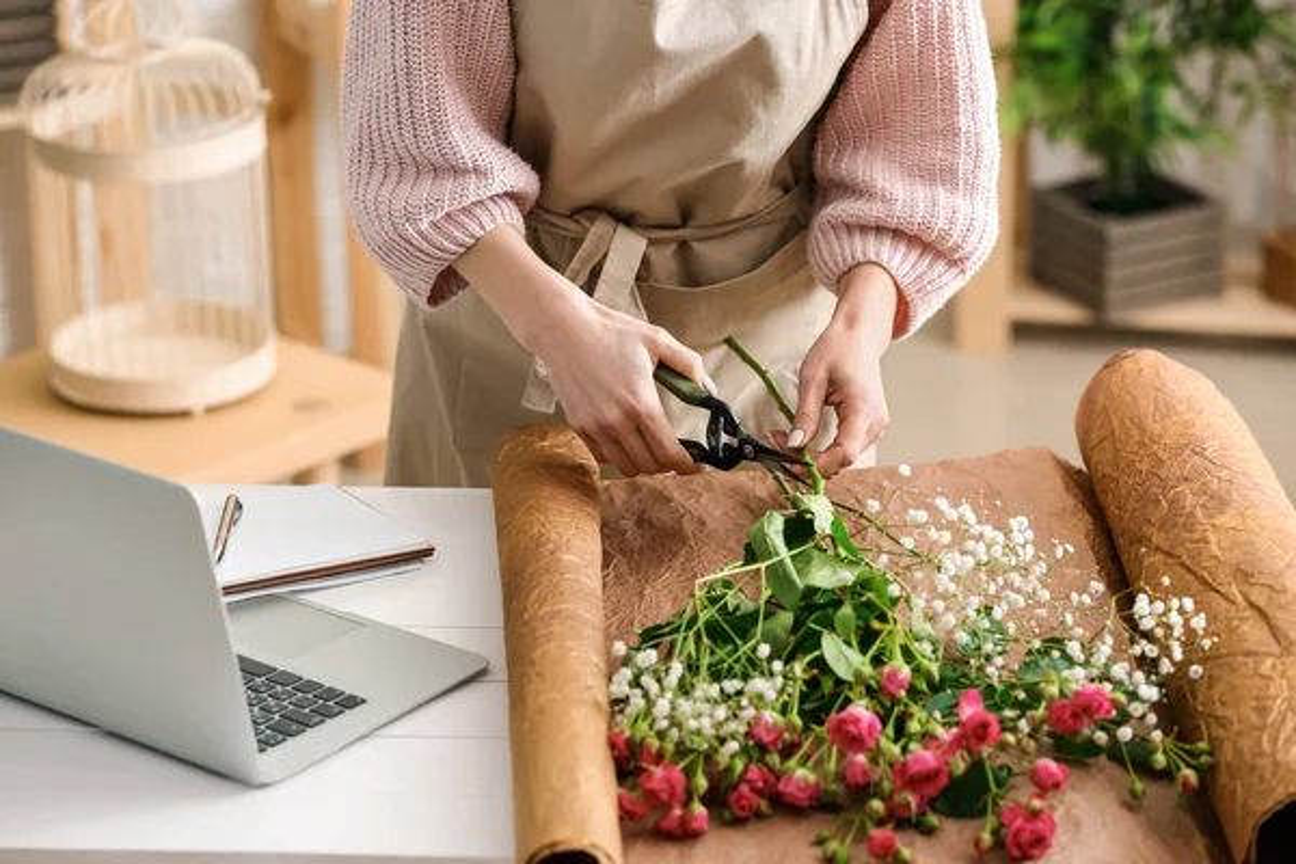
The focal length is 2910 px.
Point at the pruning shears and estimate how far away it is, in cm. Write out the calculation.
Location: (722, 430)
Edge pixels: (653, 372), (804, 482)
Size in pixels = √((804 − 653)² + (482 − 372)²) = 187 px
Real size ≈ 14.2 cm
Distance = focal length × real size ÷ size in pixels = 2910 × 14.2 ÷ 187 = 221.0 cm
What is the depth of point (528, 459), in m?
2.216
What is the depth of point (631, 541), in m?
2.157
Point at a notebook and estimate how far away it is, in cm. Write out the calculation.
Location: (305, 538)
Edge pixels: (206, 532), (433, 549)
Size in pixels = √((433 − 206)² + (549 − 532)²) = 228 px
Real size ≈ 17.3 cm
Distance = focal length × real size ÷ size in pixels = 2910 × 17.3 ÷ 228 = 220.8 cm
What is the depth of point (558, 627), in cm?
195.5
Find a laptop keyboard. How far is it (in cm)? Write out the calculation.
Location: (290, 703)
Edge pixels: (247, 694), (363, 703)
Size in pixels = √((363 − 247)² + (703 − 694)²) = 116 px
Real size ≈ 8.0 cm
Distance = focal length × real size ÷ size in pixels = 2910 × 8.0 ÷ 116 = 200.7 cm
